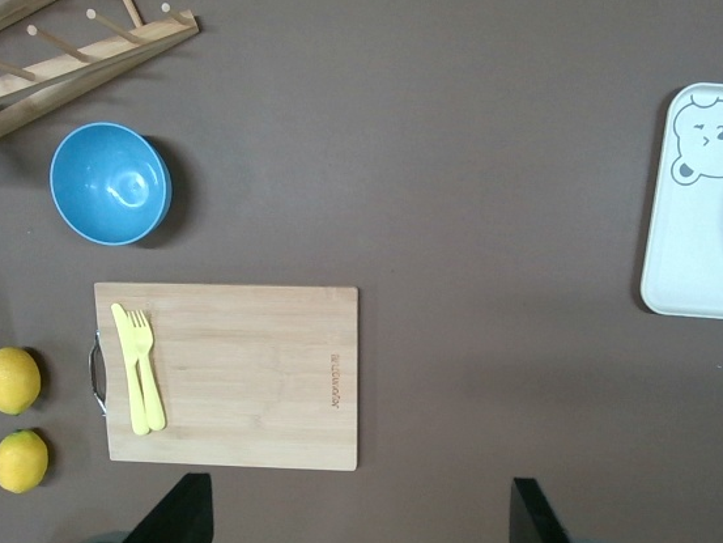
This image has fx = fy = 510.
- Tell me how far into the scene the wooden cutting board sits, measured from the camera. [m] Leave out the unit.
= 0.636
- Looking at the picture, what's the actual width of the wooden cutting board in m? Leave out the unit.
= 0.322
